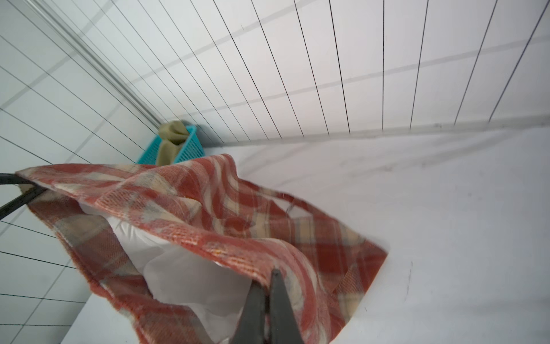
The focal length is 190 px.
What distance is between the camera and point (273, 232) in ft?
1.368

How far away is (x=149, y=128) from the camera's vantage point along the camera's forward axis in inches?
31.56

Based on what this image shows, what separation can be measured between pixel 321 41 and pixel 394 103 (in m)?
0.204

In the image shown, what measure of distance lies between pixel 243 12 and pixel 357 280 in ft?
1.667

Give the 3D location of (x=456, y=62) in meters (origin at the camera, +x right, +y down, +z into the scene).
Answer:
(0.328, -0.177, 0.333)

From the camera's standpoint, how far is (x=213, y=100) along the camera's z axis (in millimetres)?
591

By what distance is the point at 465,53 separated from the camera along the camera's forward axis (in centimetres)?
32.0

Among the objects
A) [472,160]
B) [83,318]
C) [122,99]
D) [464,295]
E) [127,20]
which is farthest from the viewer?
[122,99]

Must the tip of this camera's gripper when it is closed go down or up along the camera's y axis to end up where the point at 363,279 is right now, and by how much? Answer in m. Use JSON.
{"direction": "down", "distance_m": 0.116}

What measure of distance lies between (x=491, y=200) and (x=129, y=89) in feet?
3.218

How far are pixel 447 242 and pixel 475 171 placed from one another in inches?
5.46

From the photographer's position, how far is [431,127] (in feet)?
1.367

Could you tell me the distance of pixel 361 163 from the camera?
1.445 feet

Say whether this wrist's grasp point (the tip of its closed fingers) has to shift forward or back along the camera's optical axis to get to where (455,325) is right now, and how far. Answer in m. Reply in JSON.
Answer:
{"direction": "forward", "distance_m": 0.160}

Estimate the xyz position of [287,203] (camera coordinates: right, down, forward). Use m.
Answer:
(0.045, 0.070, 0.459)

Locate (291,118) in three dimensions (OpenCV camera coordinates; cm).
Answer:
(6.6, -14.2, 54.8)

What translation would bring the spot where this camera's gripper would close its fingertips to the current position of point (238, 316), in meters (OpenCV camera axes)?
(-0.024, 0.056, 0.057)

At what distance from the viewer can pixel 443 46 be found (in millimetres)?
323

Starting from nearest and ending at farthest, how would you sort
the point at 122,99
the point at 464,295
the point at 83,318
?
1. the point at 464,295
2. the point at 83,318
3. the point at 122,99

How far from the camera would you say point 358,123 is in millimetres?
488

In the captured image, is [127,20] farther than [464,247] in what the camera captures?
Yes

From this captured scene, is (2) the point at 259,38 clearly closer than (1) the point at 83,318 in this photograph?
Yes

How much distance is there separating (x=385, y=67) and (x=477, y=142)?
0.709ft

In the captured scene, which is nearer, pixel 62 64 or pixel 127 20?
pixel 127 20

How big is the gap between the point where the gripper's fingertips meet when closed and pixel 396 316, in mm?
305

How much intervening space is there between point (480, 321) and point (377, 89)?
38.4 centimetres

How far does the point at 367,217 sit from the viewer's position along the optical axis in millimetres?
373
